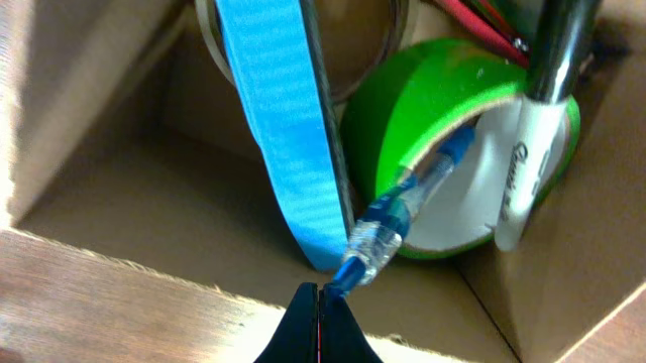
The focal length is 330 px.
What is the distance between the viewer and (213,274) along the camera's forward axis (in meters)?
0.102

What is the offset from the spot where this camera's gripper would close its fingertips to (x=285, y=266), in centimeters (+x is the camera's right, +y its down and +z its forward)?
(-1.3, -0.2, 2.7)

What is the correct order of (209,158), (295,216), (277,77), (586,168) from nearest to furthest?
(277,77) < (295,216) < (586,168) < (209,158)

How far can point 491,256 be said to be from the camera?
16.6cm

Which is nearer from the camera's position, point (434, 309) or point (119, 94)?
point (119, 94)

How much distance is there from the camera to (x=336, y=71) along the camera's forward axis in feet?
0.540

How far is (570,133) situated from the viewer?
0.127 meters

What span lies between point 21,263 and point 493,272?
285 mm

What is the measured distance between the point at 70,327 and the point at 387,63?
28.5 centimetres

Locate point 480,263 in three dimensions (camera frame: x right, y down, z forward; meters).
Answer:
(0.082, 0.042, 0.170)

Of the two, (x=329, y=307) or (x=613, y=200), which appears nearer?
(x=329, y=307)

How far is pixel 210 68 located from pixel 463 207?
0.146m

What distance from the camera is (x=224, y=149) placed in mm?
181

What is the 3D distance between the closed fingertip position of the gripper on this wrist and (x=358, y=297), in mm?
35

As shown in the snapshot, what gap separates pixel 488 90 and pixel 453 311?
0.320 feet

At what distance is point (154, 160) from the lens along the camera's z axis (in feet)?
0.462

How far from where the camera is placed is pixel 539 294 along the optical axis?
0.137 meters

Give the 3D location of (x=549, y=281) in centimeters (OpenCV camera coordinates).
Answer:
(9.4, 4.1, 13.5)

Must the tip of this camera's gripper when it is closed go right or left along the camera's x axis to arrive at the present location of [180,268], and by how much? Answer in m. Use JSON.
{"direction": "left", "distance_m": 0.042}

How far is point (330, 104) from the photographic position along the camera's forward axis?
9.8cm

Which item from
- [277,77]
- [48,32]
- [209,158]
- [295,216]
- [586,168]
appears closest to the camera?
[48,32]

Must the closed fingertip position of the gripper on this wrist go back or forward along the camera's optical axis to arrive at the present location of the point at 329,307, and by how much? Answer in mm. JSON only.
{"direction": "back", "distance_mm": 19}

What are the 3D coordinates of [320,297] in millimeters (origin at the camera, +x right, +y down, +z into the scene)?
(-1, 29, 82)

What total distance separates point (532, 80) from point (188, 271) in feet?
0.390

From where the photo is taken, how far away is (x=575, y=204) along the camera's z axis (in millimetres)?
136

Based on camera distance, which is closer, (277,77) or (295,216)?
(277,77)

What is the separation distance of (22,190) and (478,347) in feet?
0.530
